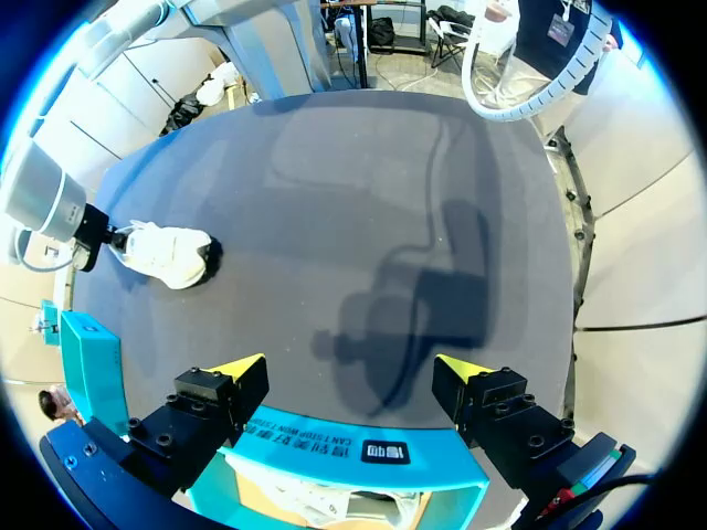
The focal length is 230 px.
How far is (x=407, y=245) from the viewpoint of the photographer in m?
0.33

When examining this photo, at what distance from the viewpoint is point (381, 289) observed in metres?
0.32

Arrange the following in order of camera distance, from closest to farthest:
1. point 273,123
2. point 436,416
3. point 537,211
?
point 436,416 → point 537,211 → point 273,123

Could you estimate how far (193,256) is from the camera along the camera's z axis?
319mm

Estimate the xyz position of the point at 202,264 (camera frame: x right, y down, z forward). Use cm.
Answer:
(-24.6, -1.0, 33.1)

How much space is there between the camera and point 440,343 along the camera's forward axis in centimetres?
29.8

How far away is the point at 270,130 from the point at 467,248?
0.45 metres

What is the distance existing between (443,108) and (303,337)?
20.30 inches

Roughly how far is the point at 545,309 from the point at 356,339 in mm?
317

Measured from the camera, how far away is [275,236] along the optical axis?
1.173ft

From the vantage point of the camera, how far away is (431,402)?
281mm

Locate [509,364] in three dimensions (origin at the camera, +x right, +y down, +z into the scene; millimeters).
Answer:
(242, 145, 276)

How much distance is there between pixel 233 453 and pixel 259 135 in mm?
549

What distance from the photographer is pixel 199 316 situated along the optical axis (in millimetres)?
347

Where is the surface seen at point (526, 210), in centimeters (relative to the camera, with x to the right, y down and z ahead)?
(31.1, -10.7, 32.0)

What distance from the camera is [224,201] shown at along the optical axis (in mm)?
387

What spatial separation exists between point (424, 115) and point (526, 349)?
1.534 ft

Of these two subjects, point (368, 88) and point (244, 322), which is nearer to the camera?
point (244, 322)

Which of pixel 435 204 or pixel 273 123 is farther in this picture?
pixel 273 123

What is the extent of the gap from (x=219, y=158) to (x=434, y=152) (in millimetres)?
448

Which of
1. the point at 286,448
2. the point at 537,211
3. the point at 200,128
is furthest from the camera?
the point at 200,128

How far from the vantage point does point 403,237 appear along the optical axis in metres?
0.33

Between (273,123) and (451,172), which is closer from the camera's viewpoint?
(451,172)
